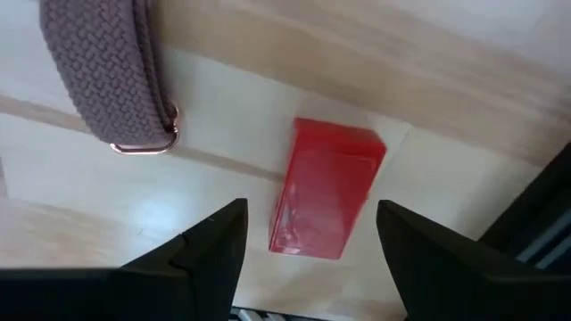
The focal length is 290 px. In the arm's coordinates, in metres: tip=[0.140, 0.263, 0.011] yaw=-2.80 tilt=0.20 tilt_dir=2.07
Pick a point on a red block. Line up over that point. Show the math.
Red block: pixel (337, 152)
Where the gripper would land: (312, 197)
Offset right in the image ≈ 0.008 m
Offset up in the image ≈ 0.020 m
Image right, in the arm's axes = (cos(yaw), sin(yaw)) = (cos(-2.80), sin(-2.80)) = (-0.942, -0.335)
Image up, in the arm's axes = (-sin(yaw), cos(yaw)) = (0.335, -0.942)
Move = offset right × image right + offset up × image up = 0.008 × (-0.942, -0.335) + 0.020 × (0.335, -0.942) = (-0.001, -0.022) m
Target = tip + move = (0.140, 0.263) + (-0.001, -0.022) = (0.139, 0.241) m
Length of the move = √((-0.001)² + (-0.022)²) = 0.022 m
Already lined up (within 0.02 m)? 0.022 ≥ 0.02, so no
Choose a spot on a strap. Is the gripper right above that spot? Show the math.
Strap: pixel (98, 35)
Where the gripper would land: (312, 197)
Offset right in the image ≈ -0.061 m
Offset up in the image ≈ 0.061 m
Image right, in the arm's axes = (cos(yaw), sin(yaw)) = (cos(-2.80), sin(-2.80)) = (-0.942, -0.335)
Image up, in the arm's axes = (-sin(yaw), cos(yaw)) = (0.335, -0.942)
Move = offset right × image right + offset up × image up = -0.061 × (-0.942, -0.335) + 0.061 × (0.335, -0.942) = (0.078, -0.037) m
Target = tip + move = (0.140, 0.263) + (0.078, -0.037) = (0.218, 0.226) m
Length of the move = √(0.078² + (-0.037)²) = 0.086 m
Lined up (within 0.02 m)? 0.086 ≥ 0.02, so no
